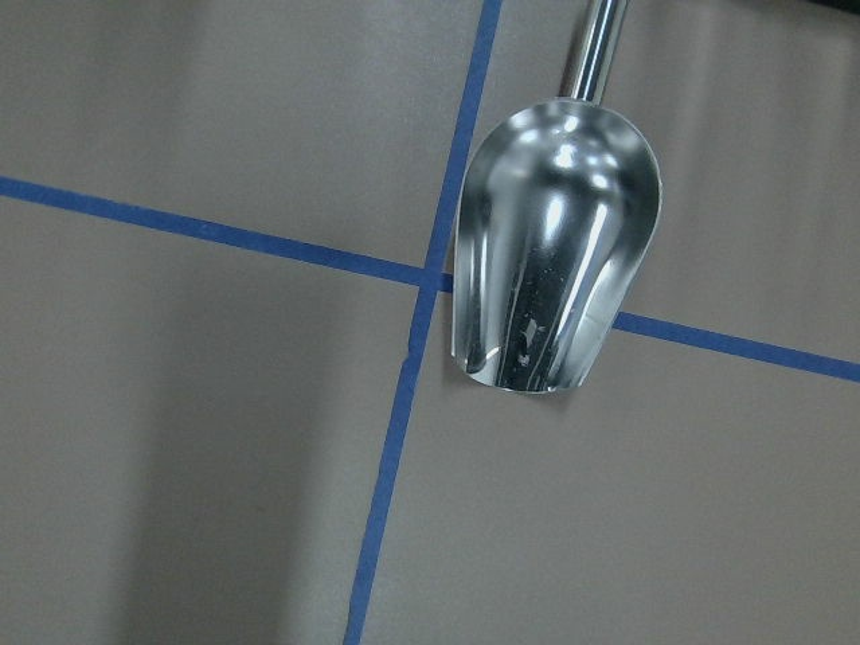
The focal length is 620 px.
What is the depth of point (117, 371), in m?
0.325
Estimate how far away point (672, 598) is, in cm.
33.8
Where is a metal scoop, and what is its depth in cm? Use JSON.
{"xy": [559, 200], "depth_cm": 29.9}
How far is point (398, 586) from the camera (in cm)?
33.1
